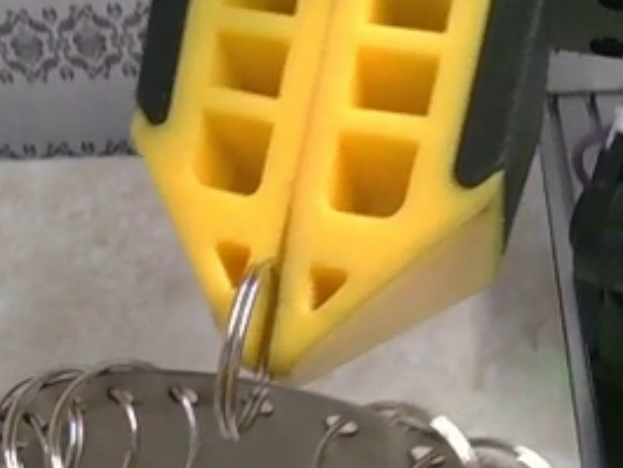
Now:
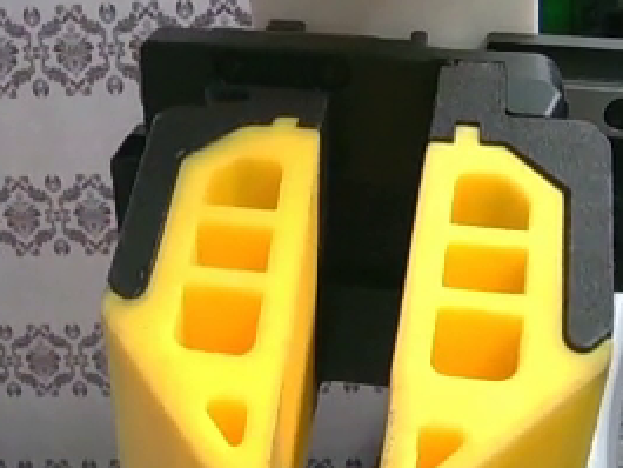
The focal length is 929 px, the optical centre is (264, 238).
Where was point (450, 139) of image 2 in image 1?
moved
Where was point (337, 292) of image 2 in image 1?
moved
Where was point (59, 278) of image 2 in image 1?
out of view
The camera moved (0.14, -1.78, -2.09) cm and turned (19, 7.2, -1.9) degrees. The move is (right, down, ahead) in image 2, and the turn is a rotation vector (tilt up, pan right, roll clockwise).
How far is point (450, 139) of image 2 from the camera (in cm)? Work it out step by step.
Match in image 1: it moved, so can't triangulate
Estimated depth ≈ 13.7 cm
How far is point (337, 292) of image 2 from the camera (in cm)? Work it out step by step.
Match in image 1: it moved, so can't triangulate
Estimated depth ≈ 17.4 cm
